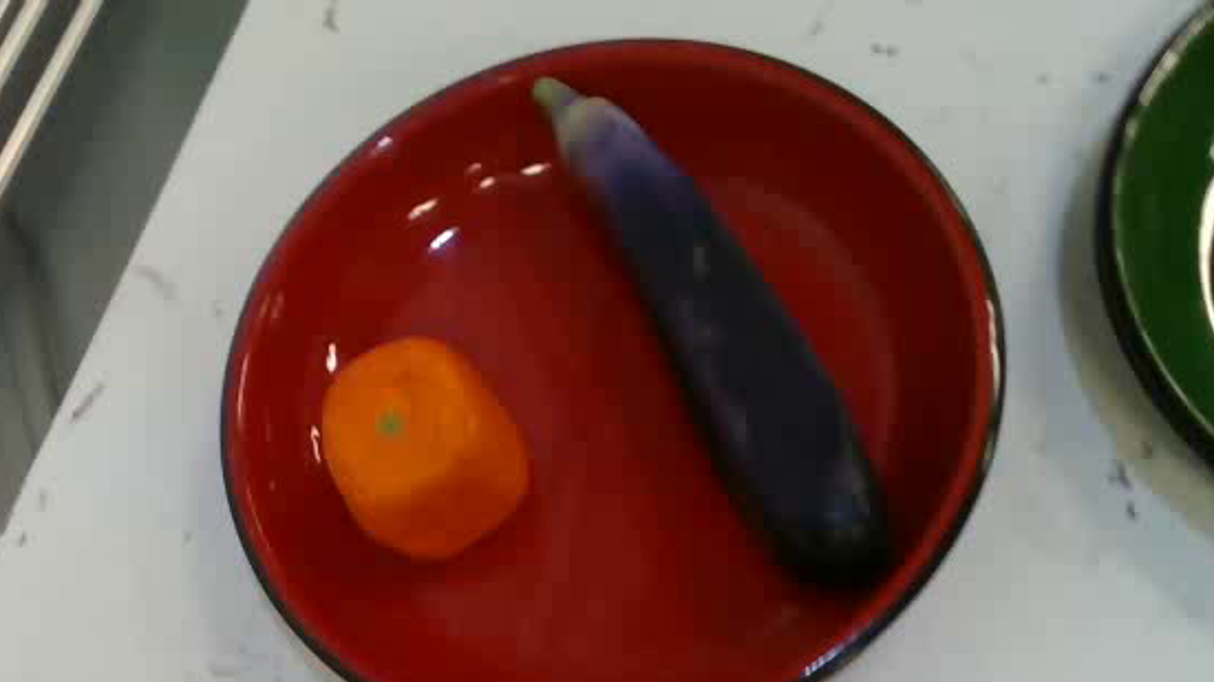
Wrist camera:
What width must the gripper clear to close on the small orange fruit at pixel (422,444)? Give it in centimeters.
5.6 centimeters
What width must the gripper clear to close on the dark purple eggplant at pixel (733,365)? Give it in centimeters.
3.7 centimeters
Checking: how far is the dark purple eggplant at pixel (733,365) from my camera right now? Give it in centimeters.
40.1 centimeters
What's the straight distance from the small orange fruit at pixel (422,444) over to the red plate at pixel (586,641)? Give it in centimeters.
8.1 centimeters
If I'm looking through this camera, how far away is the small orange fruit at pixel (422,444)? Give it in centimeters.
40.2 centimeters
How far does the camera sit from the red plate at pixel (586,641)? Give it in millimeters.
420 millimeters
